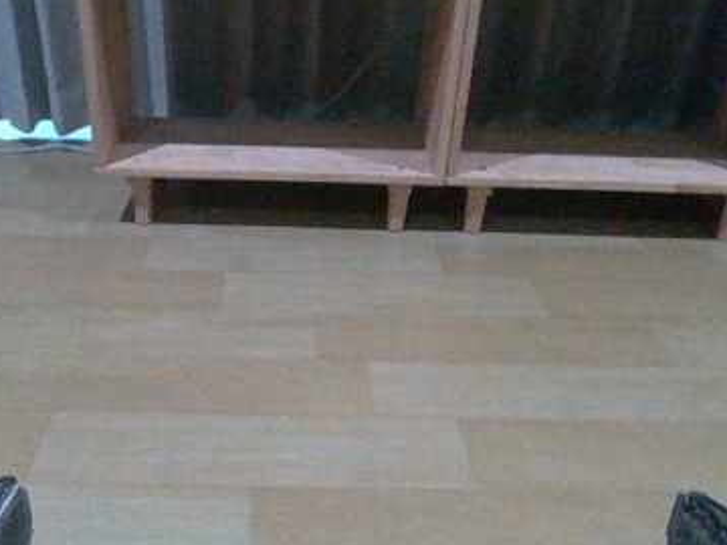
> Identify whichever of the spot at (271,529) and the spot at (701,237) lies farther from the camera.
the spot at (701,237)
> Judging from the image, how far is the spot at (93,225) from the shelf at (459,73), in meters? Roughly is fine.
approx. 0.7 m
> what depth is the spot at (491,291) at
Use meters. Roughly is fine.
approx. 1.3 m
